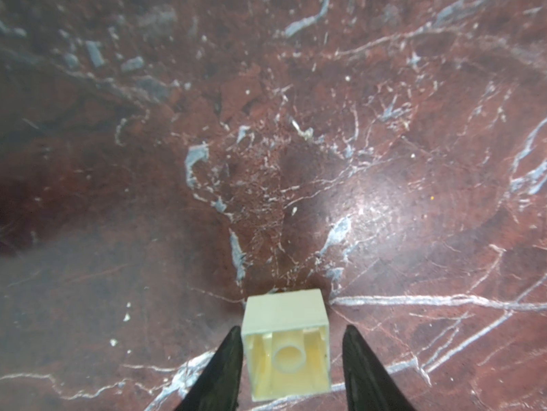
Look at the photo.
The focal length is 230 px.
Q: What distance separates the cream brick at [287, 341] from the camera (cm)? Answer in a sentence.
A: The cream brick at [287, 341] appears at a camera distance of 8.7 cm.
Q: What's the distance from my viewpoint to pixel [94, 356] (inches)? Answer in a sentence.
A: Pixel [94, 356] sits 4.6 in from the camera.
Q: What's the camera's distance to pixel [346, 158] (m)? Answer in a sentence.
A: Pixel [346, 158] sits 0.088 m from the camera.
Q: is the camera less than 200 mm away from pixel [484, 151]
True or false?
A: True
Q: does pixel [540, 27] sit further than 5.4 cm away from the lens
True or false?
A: True
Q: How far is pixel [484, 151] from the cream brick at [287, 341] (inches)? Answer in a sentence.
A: The estimated distance from the cream brick at [287, 341] to pixel [484, 151] is 4.2 in.
